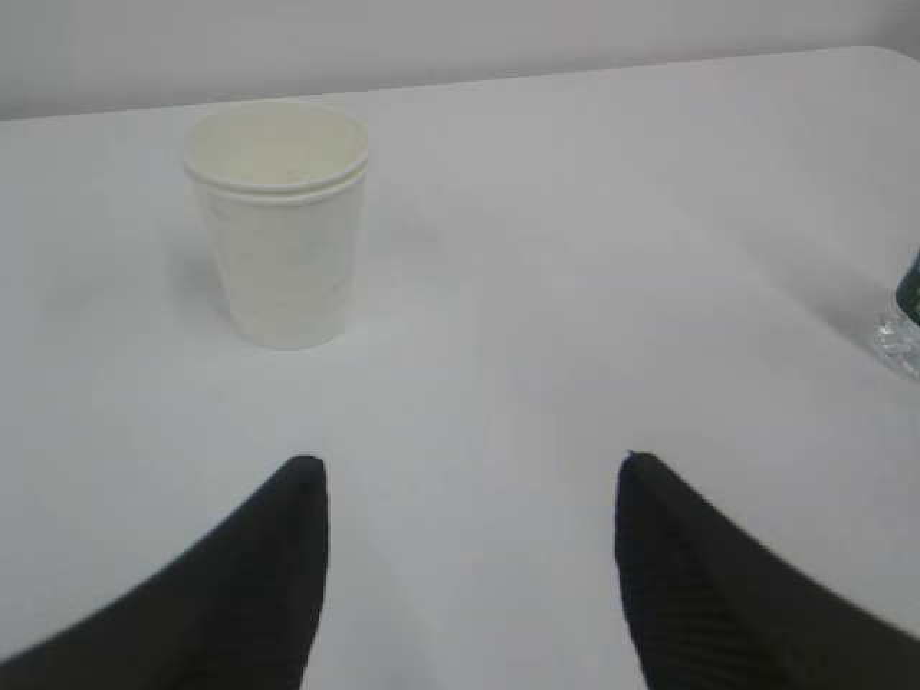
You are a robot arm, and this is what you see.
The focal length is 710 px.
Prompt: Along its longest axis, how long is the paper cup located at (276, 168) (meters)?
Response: 0.104 m

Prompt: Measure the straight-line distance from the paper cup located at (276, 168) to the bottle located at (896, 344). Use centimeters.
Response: 30.4 cm

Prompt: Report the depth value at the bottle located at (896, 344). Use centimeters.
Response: 35.0 cm

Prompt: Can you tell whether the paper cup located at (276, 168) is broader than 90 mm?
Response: No

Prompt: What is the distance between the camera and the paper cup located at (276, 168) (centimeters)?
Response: 29.0 cm

